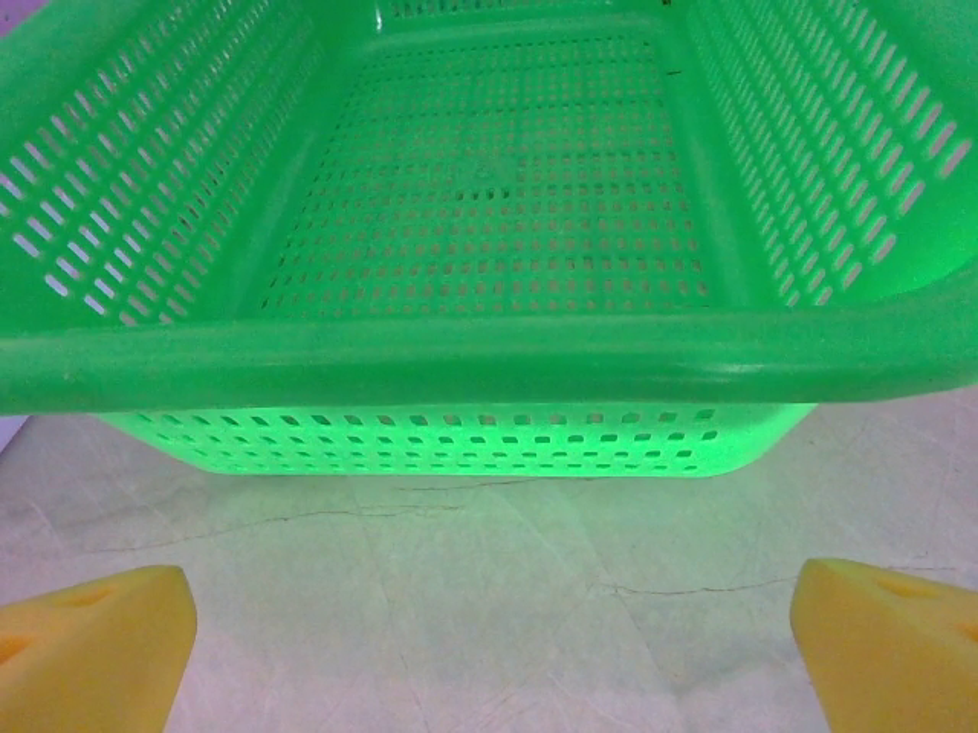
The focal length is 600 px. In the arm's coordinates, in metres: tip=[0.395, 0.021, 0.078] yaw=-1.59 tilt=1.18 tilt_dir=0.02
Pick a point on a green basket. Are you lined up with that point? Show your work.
Green basket: pixel (459, 364)
Where the gripper would land if lowered straight down: (517, 696)
Offset right in the image ≈ -0.002 m
Offset up in the image ≈ 0.023 m
Image right, in the arm's axes = (cos(yaw), sin(yaw)) = (cos(-1.59), sin(-1.59)) = (-0.019, -1.000)
Image up, in the arm's axes = (-sin(yaw), cos(yaw)) = (1.000, -0.019)
Move = offset right * image right + offset up * image up = -0.002 * (-0.019, -1.000) + 0.023 * (1.000, -0.019) = (0.023, 0.002) m
Goal = tip + move = (0.395, 0.021) + (0.023, 0.002) = (0.418, 0.023) m
Distance to move = sqrt(0.023^2 + 0.002^2) = 0.023 m
Lined up (within 0.02 m)? 0.023 >= 0.02, so no
